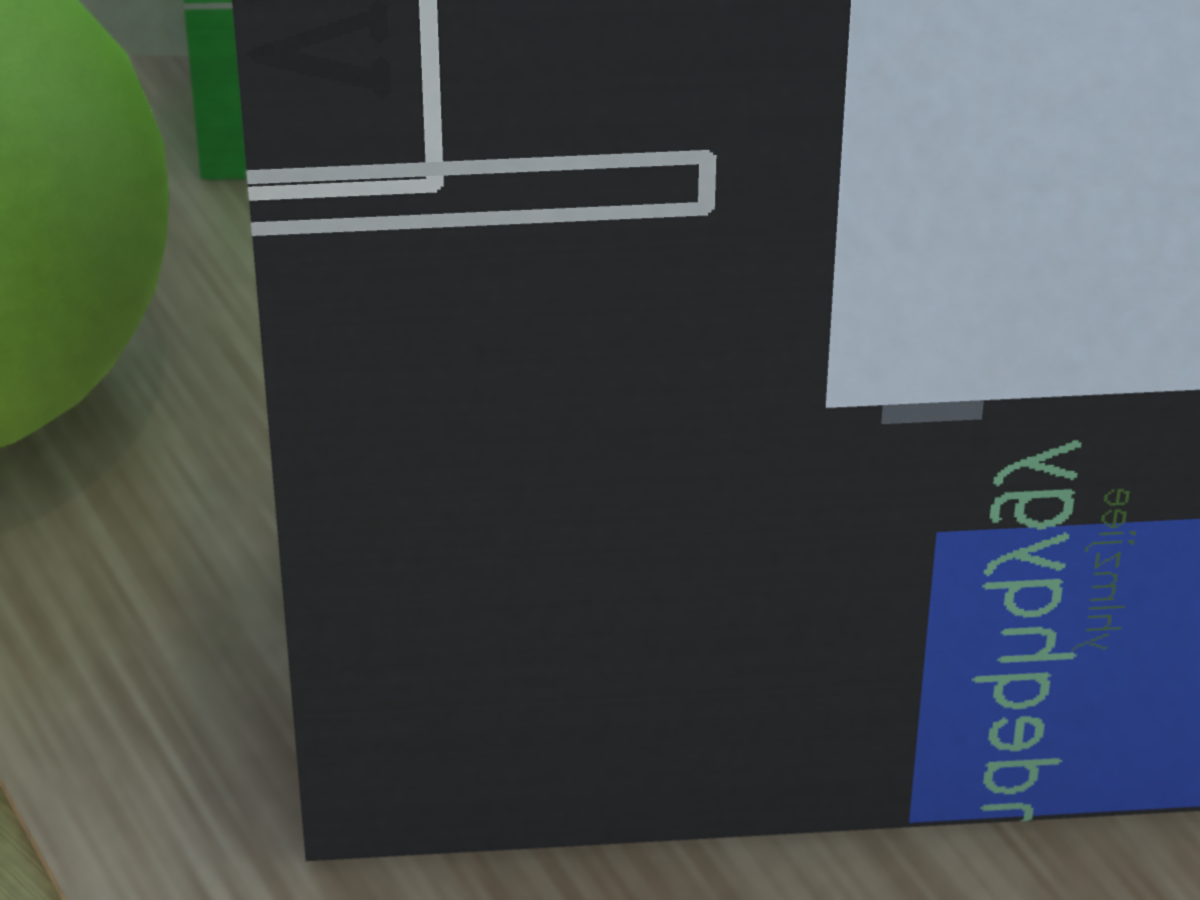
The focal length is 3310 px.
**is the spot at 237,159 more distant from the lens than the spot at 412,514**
Yes

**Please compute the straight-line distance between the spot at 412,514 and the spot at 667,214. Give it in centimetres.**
5.3 cm

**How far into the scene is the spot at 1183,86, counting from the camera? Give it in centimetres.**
36.3 cm

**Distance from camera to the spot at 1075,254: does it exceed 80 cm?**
No

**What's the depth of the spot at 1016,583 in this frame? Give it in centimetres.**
41.1 cm

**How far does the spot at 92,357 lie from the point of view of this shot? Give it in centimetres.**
47.3 cm

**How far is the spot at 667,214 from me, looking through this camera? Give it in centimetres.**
36.9 cm

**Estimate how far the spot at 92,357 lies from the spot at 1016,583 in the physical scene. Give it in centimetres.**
14.2 cm

